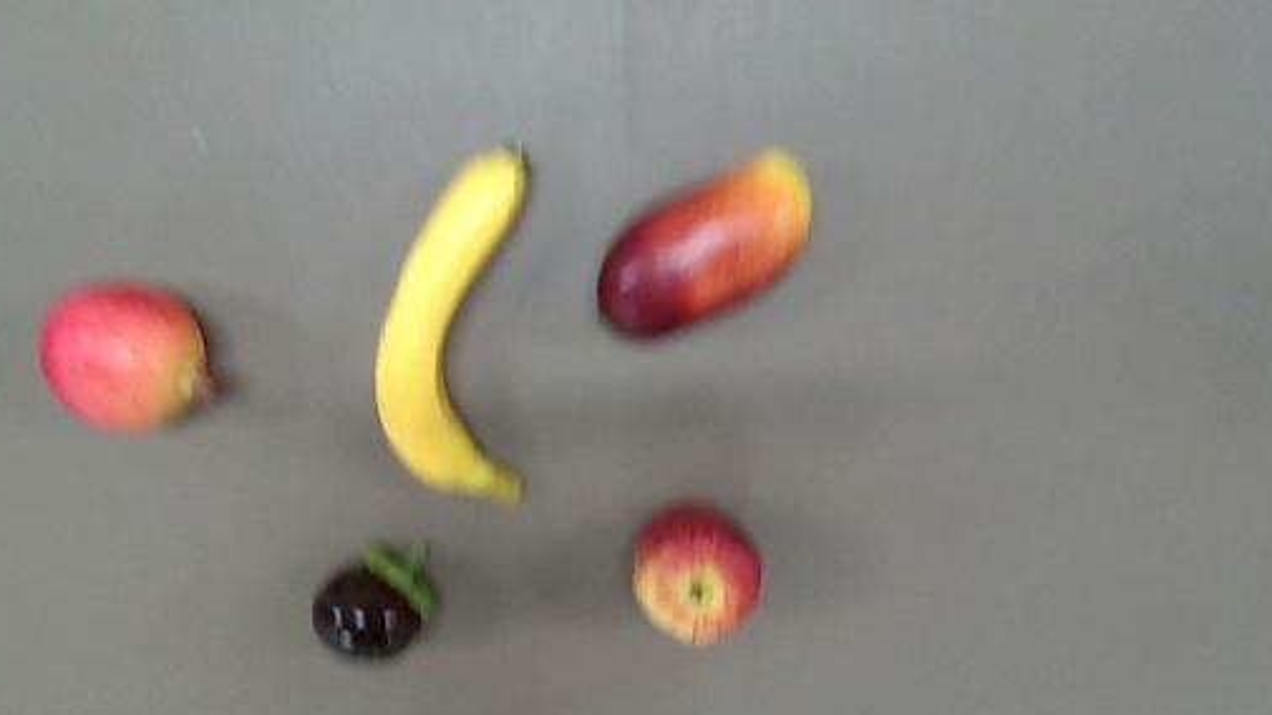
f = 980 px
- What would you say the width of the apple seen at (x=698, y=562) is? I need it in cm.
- Somewhere near 6.7 cm.
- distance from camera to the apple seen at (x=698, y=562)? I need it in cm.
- The depth is 51.6 cm.
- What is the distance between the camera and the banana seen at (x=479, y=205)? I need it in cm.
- 48.9 cm or so.
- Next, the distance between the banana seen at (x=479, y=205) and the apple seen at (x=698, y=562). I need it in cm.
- Looks like 21.6 cm.
